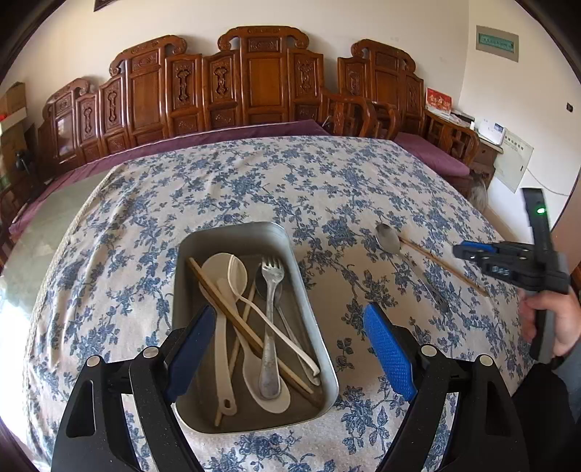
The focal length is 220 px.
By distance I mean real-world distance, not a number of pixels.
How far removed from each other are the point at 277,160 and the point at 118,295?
433 millimetres

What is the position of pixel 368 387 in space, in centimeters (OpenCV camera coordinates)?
(7.6, 13.7, 17.7)

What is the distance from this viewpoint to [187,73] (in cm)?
86.9

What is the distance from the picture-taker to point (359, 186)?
17.12 inches

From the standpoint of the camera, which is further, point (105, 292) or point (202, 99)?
point (202, 99)

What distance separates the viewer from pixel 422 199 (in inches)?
16.65

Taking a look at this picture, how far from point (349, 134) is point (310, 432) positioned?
3.383ft

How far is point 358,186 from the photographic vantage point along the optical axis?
43.4cm

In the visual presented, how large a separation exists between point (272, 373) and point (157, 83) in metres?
1.446

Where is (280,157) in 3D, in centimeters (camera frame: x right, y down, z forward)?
(-2.3, -22.0, 51.8)

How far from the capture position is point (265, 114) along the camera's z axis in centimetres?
110.8

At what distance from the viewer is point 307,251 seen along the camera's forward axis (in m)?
0.302

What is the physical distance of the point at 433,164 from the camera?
871 millimetres

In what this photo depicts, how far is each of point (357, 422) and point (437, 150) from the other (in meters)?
1.417

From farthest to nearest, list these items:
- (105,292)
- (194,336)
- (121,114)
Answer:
(121,114) → (105,292) → (194,336)

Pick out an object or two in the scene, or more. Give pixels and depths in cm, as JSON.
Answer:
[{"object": "metal fork", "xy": [269, 357], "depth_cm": 18.4}, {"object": "grey metal tray", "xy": [303, 301], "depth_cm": 20.2}, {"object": "metal spoon", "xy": [389, 238], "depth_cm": 31.1}]

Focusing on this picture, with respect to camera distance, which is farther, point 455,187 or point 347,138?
point 455,187

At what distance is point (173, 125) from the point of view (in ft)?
3.323
